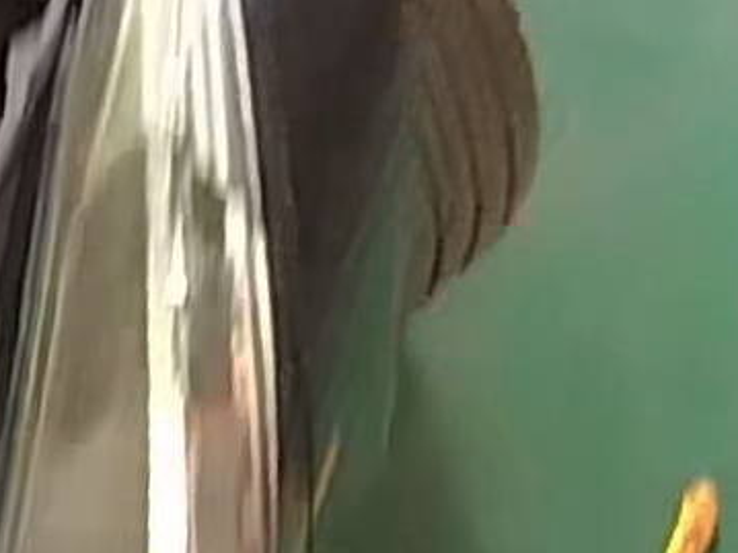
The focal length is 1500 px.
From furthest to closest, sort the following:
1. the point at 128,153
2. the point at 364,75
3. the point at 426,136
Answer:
the point at 426,136, the point at 364,75, the point at 128,153

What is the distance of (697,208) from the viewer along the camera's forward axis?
1499mm

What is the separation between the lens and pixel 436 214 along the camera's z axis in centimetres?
111.3

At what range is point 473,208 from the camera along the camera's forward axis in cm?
113.6

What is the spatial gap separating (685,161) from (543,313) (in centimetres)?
20.6

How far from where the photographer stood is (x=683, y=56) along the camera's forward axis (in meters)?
1.509

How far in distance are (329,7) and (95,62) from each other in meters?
0.238

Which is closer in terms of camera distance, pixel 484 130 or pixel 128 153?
pixel 128 153

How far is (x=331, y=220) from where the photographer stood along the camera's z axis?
84.6 centimetres

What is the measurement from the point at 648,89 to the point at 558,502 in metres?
0.420

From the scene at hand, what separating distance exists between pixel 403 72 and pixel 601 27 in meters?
0.611

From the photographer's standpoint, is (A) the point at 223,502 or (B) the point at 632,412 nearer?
(A) the point at 223,502

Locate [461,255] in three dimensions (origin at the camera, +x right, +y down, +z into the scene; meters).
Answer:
(0.072, -0.016, 1.174)

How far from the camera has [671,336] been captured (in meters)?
1.491

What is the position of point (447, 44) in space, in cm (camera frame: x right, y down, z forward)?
(5.3, -15.9, 102.1)

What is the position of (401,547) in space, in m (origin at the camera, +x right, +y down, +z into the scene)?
(0.032, 0.267, 1.504)

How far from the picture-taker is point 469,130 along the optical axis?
3.531ft

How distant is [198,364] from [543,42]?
3.359 feet

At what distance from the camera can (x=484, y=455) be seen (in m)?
1.507

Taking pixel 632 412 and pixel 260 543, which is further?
pixel 632 412

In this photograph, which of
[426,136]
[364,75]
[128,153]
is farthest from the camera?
[426,136]

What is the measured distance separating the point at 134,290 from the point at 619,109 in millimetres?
990

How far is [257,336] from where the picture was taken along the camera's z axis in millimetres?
660
